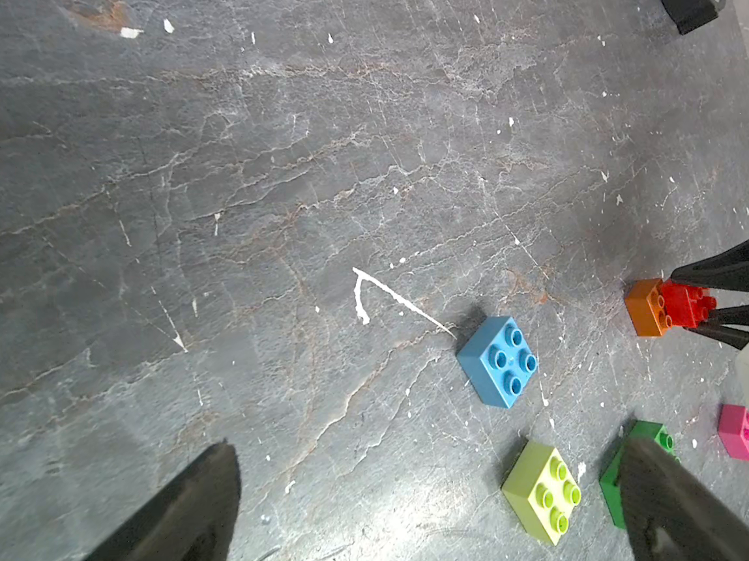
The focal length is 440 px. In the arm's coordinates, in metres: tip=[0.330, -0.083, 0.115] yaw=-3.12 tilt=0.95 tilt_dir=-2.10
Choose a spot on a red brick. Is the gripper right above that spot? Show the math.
Red brick: at (686, 303)
Going straight down, the gripper lands at: (279, 425)
Offset right in the image: about 0.284 m
Offset up in the image: about 0.061 m
Image right, in the arm's axes = (cos(yaw), sin(yaw)) = (cos(-3.12), sin(-3.12)) = (-1.000, -0.022)
Image up, in the arm's axes = (-sin(yaw), cos(yaw)) = (0.022, -1.000)
Move = offset right * image right + offset up * image up = 0.284 * (-1.000, -0.022) + 0.061 * (0.022, -1.000) = (-0.283, -0.067) m
Target = tip + move = (0.330, -0.083) + (-0.283, -0.067) = (0.047, -0.150) m
Distance to move = sqrt((-0.283)^2 + (-0.067)^2) = 0.291 m
Lined up (within 0.02 m)? 0.291 >= 0.02, so no
